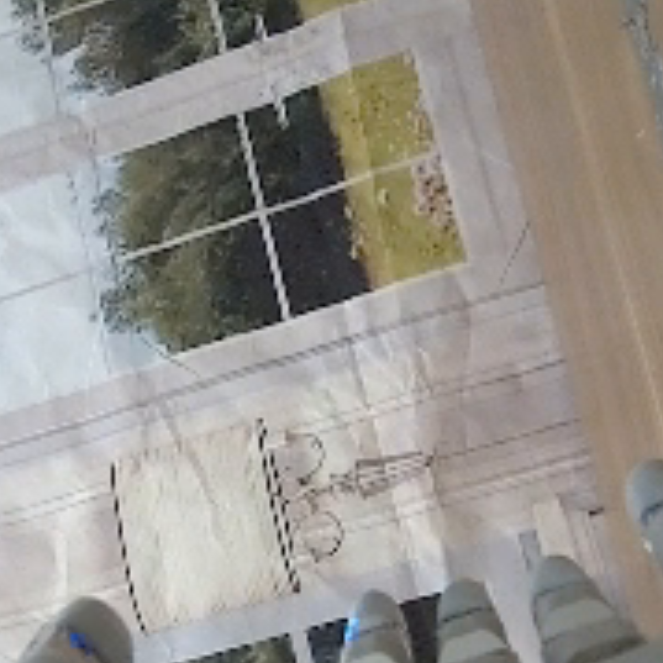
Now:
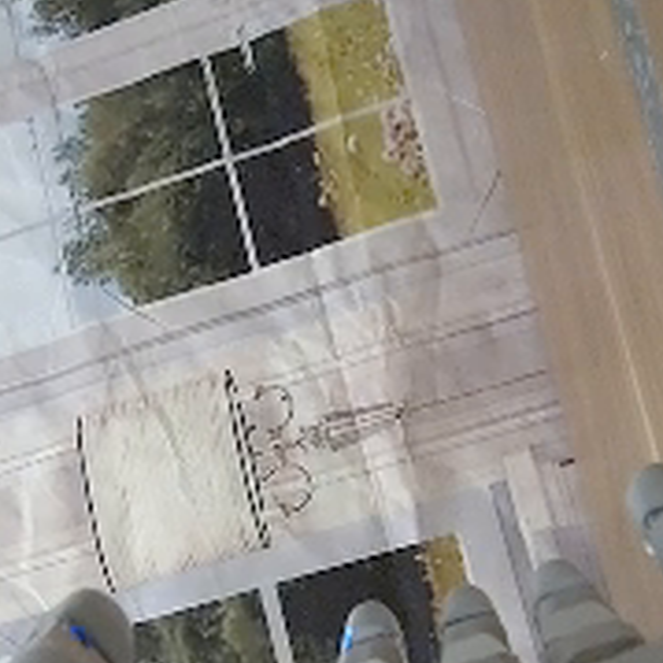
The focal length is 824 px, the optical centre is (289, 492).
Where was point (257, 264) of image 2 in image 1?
[290, 314]
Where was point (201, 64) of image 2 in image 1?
[236, 120]
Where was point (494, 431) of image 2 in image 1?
[523, 479]
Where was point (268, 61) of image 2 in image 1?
[301, 117]
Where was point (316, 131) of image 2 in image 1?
[347, 185]
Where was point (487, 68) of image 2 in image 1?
[517, 128]
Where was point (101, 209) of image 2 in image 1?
[137, 259]
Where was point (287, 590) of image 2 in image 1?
[317, 635]
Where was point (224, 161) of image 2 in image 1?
[257, 213]
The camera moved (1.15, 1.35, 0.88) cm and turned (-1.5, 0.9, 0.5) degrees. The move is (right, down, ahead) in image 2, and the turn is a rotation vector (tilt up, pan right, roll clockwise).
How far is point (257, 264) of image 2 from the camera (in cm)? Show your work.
Same point in image 1: (290, 314)
Lens distortion: small, but non-square pixels can throw off triangulation
Estimated depth ≈ 55.3 cm
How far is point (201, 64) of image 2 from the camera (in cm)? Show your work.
Same point in image 1: (236, 120)
Lens distortion: small, but non-square pixels can throw off triangulation
Estimated depth ≈ 57.1 cm
